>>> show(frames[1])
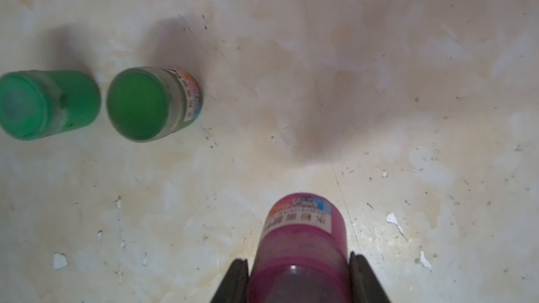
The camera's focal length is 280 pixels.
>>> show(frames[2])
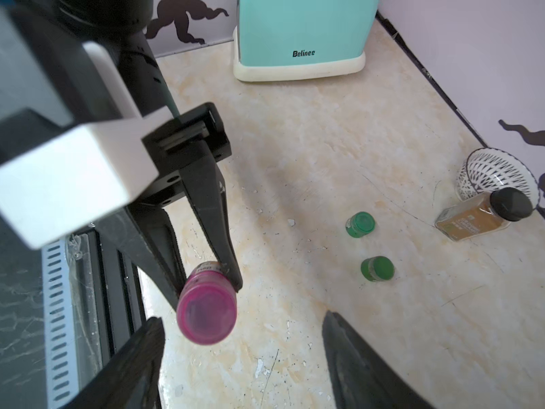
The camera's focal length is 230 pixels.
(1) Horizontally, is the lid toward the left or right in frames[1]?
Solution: left
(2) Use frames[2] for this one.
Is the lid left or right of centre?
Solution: right
